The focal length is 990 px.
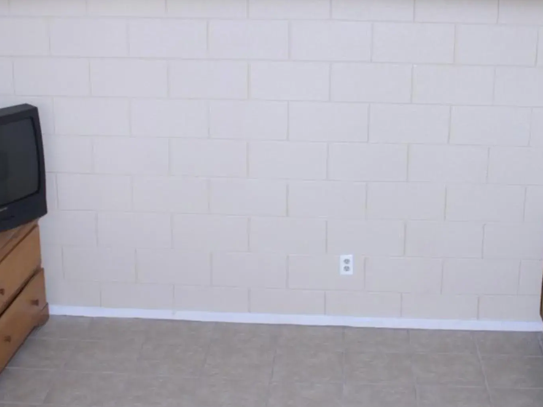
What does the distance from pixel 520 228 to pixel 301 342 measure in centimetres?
121

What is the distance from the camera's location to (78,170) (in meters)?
4.93

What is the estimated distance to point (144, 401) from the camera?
4.31 meters

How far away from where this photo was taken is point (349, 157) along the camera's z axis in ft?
15.6

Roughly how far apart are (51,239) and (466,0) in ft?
7.79

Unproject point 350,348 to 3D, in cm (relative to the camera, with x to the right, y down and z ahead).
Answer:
(39, 71, 480)

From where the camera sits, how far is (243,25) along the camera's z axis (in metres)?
4.62

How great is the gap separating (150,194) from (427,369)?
1599 millimetres

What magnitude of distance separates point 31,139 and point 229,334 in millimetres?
1357

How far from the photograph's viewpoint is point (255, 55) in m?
4.66

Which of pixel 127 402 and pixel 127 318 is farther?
pixel 127 318

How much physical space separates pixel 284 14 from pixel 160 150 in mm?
906

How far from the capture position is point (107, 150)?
16.0ft

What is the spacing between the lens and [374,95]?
15.3ft

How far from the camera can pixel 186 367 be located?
461cm

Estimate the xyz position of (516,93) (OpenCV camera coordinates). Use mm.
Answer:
(1152, -516, 4612)

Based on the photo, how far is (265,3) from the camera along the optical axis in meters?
4.58

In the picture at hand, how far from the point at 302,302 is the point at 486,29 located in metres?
1.63

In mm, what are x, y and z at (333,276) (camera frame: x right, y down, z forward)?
(312, 369, 4974)
